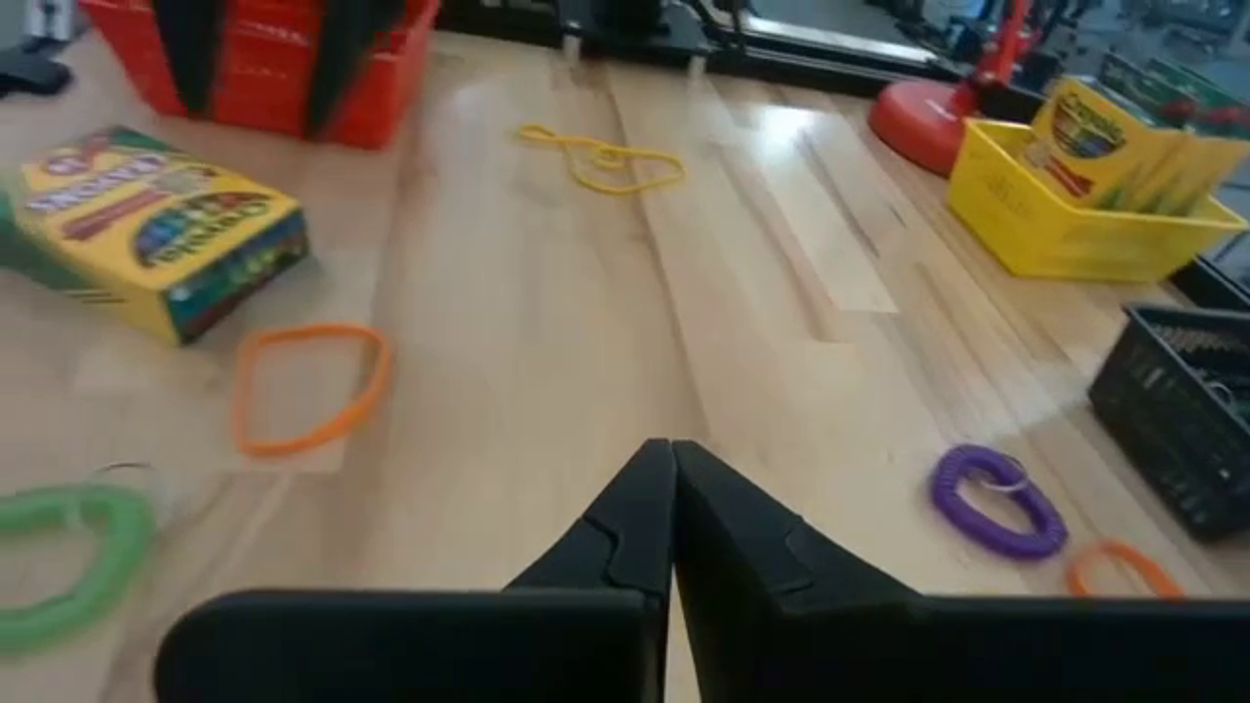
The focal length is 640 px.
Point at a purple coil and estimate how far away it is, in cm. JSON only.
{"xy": [969, 459], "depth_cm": 26.8}
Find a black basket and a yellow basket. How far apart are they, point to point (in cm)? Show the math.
Black basket: at (1168, 391), depth: about 27.7 cm
Yellow basket: at (1057, 241), depth: about 38.0 cm
Offset across the image: about 8.8 cm
Depth offset = 38.0 - 27.7 = 10.3 cm
Straight-line distance = sqrt(offset across the image^2 + depth offset^2) = sqrt(8.8^2 + 10.3^2) = 13.5 cm
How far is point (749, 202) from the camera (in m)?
0.403
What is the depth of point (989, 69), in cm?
50.4
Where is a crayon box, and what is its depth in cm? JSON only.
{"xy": [141, 231], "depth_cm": 23.5}
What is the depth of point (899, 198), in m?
0.453
